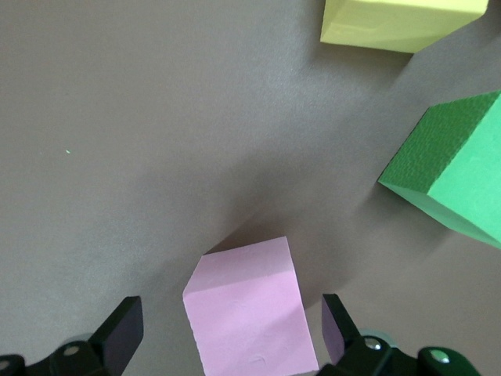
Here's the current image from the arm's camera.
wrist frame vert delta from the gripper's centerline to the green block at <444, 170> (meters; count up as positive) = +0.071
measured fingertip distance to the pink block at <240, 295> (meters) = 0.010
the green block at <444, 170> left/right of gripper = right
